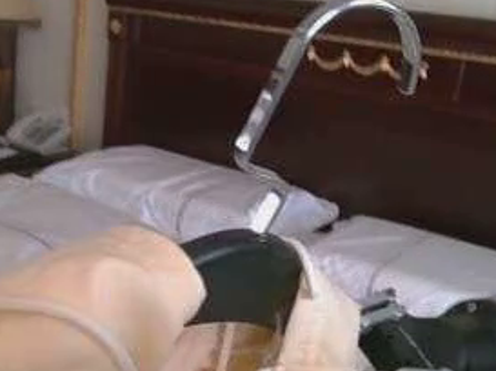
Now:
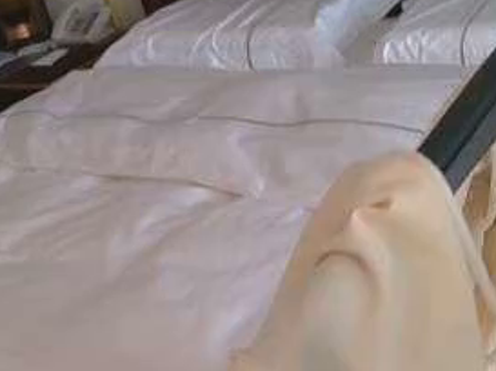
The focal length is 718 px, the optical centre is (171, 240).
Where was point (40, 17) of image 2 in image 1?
[5, 112]
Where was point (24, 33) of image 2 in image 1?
out of view
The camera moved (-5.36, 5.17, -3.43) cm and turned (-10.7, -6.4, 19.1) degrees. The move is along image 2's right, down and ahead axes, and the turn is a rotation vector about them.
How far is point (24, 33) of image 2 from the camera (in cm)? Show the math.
Same point in image 1: out of view, so can't triangulate
Depth by eye ~ 273.6 cm
